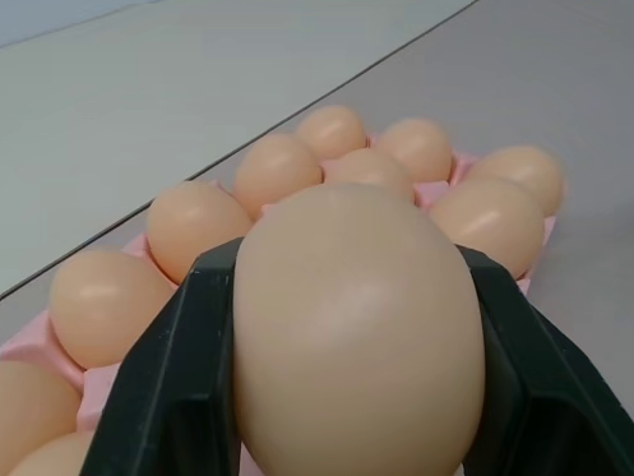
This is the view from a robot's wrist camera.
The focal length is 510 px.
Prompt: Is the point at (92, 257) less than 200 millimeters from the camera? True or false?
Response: true

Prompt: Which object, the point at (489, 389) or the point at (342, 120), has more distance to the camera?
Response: the point at (342, 120)

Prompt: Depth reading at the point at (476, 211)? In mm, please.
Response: 173 millimeters

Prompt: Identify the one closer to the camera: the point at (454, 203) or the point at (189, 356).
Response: the point at (189, 356)

